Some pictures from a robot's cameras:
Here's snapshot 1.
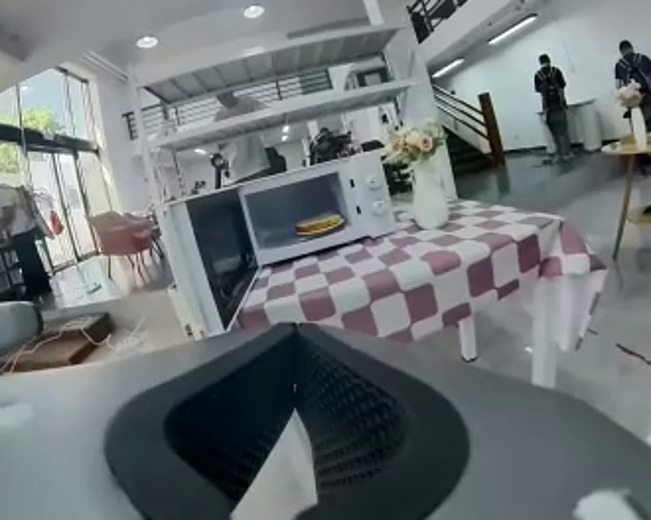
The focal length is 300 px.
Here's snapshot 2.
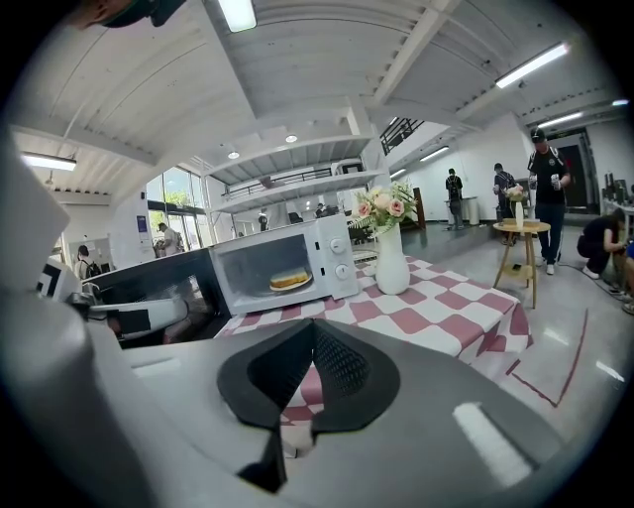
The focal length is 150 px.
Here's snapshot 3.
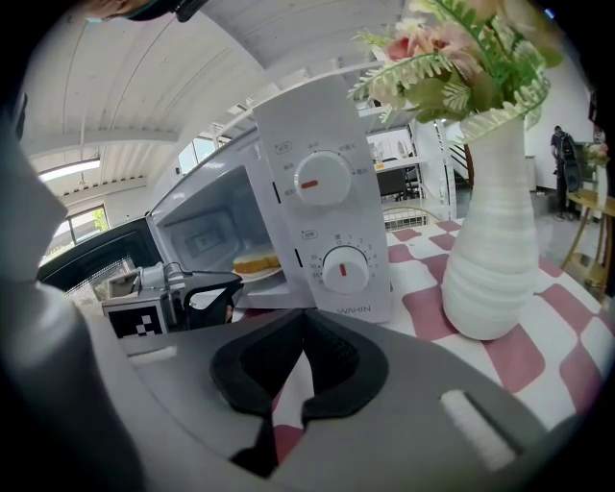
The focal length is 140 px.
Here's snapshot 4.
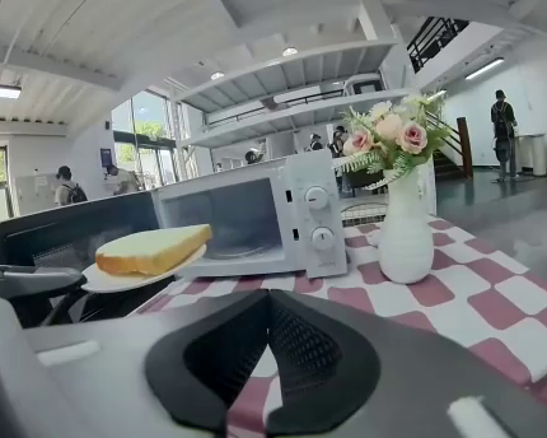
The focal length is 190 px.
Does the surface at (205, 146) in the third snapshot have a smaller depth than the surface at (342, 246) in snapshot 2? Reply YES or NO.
NO

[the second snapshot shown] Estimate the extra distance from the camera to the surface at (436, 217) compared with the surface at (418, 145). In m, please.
0.95m

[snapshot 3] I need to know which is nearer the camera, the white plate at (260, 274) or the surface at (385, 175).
the white plate at (260, 274)

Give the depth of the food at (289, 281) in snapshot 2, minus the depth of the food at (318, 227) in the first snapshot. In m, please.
-0.41m

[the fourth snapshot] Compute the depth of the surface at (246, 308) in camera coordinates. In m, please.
0.09m

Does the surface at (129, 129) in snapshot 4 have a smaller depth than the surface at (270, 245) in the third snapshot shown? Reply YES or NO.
NO

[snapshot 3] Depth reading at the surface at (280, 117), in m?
0.09m

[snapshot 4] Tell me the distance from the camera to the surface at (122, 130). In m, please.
3.65m

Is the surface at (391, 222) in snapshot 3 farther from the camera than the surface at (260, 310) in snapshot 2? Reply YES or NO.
YES

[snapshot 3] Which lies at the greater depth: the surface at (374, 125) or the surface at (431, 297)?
the surface at (374, 125)

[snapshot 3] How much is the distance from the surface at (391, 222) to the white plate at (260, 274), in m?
0.92m

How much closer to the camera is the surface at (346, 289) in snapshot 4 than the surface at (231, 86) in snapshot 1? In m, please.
1.68m

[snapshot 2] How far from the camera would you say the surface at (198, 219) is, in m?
4.73m

